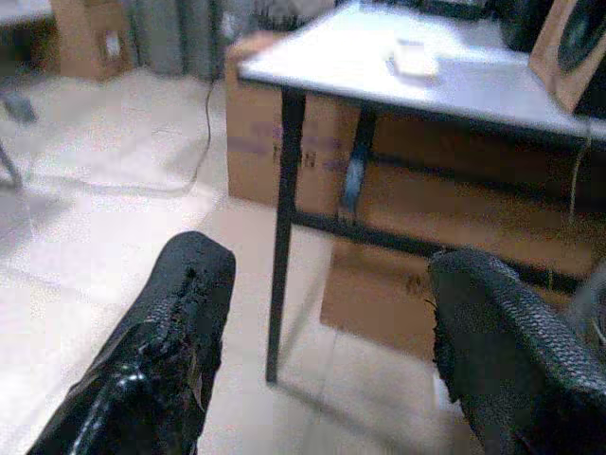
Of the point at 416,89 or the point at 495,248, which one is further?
the point at 495,248

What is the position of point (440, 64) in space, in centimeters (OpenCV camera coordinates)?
(20.2, -23.2, 56.2)

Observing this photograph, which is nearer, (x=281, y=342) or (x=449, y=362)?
(x=449, y=362)

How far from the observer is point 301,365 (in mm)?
946

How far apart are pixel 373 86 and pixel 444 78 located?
117mm

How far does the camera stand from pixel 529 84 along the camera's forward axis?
20.04 inches

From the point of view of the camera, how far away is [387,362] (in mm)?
971

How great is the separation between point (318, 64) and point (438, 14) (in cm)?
53.9

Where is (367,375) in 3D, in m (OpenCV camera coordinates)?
(0.158, 0.374, 0.939)

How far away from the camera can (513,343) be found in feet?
0.215

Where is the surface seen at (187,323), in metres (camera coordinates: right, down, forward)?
(-0.020, 0.017, 0.065)

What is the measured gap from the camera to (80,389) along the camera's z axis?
0.057 meters

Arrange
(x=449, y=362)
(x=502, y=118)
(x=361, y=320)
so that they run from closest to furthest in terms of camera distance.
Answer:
(x=449, y=362) < (x=502, y=118) < (x=361, y=320)

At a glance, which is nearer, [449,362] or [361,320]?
[449,362]

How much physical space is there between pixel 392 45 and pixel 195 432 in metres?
0.680

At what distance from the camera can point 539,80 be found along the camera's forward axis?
0.531 meters

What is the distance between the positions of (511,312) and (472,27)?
886 mm

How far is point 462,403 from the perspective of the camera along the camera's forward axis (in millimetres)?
84

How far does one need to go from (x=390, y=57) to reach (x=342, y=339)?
0.711 metres

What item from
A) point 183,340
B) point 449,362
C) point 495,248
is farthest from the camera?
point 495,248

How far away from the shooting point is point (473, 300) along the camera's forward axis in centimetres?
7.9

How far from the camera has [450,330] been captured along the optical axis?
89 mm

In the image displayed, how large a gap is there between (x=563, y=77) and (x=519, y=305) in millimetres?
518
